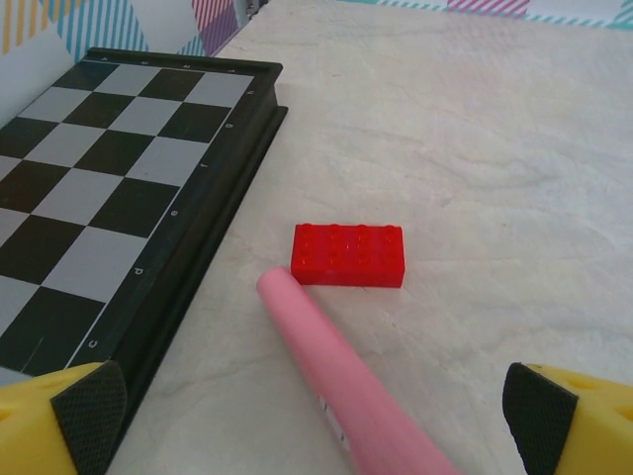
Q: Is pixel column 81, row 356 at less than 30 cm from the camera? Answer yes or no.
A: yes
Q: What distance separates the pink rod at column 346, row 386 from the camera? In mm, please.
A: 167 mm
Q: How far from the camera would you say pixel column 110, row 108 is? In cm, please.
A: 28.6 cm
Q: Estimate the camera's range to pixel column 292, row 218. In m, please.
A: 0.264 m
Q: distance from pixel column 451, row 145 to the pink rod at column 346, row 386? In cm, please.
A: 20.9 cm
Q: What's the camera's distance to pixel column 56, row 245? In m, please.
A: 0.209 m
